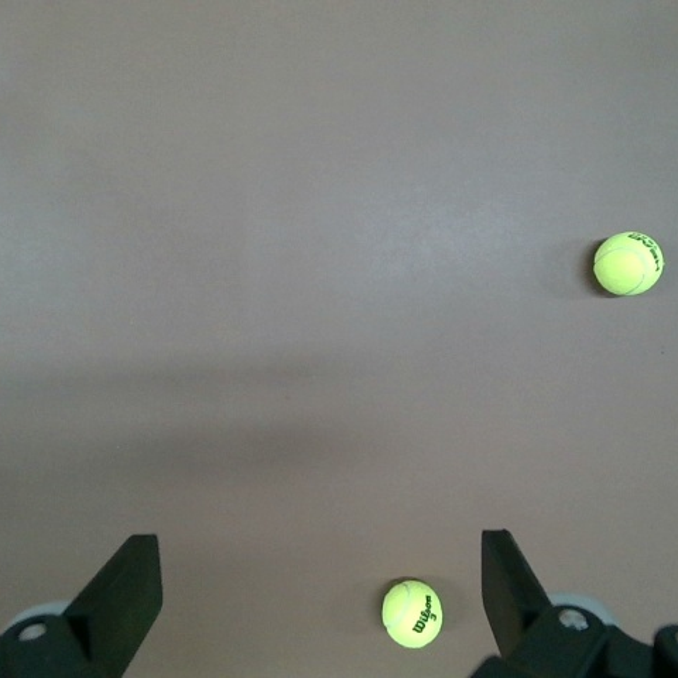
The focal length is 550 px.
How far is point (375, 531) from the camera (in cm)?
63.8
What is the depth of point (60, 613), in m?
0.114
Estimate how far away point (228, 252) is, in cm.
60.6
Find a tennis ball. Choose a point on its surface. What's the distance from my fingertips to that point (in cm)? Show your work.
Where the fingertips would meet: pixel (321, 540), depth ~ 16.4 cm
Tennis ball: pixel (629, 262), depth ~ 55.7 cm
Forward = object depth - fingertip depth = 55.7 - 16.4 = 39.3 cm
Right of the fingertips ~ 28.9 cm
Down from the fingertips ~ -14.1 cm
Straight-line distance = sqrt(forward**2 + right**2 + down**2) = sqrt(39.3**2 + 28.9**2 + (-14.1)**2) = 50.8 cm
